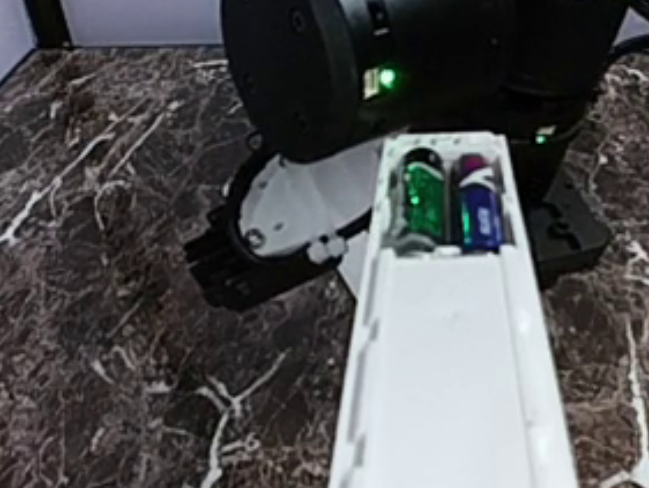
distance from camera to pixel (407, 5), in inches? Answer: Roughly 7.0 in
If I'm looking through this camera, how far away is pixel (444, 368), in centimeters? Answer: Roughly 10.6 cm
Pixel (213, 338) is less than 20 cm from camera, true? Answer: Nope
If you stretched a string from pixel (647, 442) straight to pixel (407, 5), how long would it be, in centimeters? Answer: Roughly 28.4 cm
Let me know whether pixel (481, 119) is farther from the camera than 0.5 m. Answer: Nope
